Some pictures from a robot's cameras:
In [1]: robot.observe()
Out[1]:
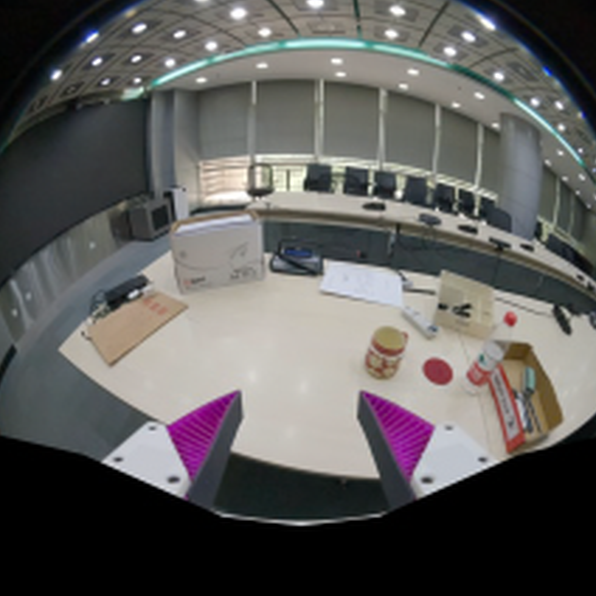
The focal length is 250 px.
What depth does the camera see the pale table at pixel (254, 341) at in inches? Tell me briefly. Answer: Close to 24.4 inches.
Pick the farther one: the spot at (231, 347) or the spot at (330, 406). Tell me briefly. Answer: The spot at (231, 347) is further.
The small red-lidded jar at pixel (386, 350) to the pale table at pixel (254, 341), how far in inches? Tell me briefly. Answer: Roughly 12.9 inches.
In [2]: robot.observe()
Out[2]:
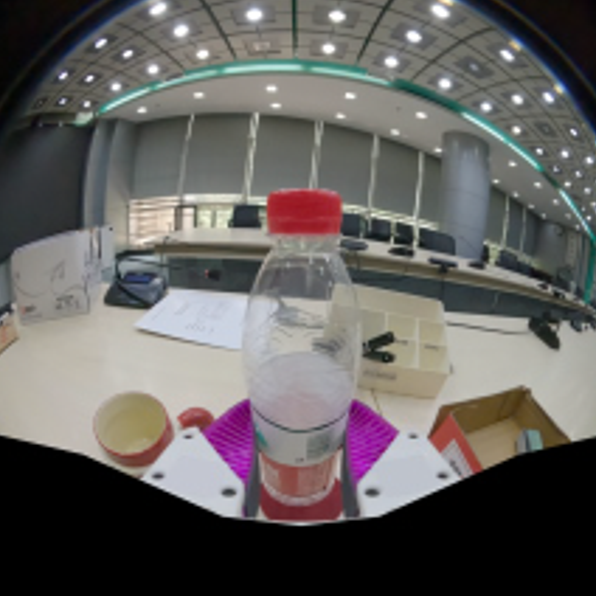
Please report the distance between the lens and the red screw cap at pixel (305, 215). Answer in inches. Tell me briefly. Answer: Roughly 3.3 inches.
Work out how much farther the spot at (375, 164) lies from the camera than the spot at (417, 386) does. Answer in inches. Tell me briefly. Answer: That's about 164.6 inches.
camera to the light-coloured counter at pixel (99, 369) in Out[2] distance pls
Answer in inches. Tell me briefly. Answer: 12.0 inches.
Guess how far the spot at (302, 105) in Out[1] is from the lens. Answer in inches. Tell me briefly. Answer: Roughly 144.5 inches.
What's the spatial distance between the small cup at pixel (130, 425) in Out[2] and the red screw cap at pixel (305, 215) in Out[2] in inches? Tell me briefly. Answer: That's roughly 10.2 inches.
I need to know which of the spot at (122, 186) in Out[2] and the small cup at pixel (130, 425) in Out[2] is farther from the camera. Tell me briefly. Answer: The spot at (122, 186) in Out[2] is further.
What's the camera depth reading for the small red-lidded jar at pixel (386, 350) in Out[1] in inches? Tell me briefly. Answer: It's 18.9 inches away.
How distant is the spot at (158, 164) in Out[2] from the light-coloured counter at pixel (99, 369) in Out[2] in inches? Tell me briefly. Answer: approx 195.8 inches
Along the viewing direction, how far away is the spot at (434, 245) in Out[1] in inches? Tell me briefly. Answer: About 68.8 inches.
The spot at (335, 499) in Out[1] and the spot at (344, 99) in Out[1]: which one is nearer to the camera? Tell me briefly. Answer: It's the spot at (335, 499) in Out[1].
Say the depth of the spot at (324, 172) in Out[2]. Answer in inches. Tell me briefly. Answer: 175.7 inches.
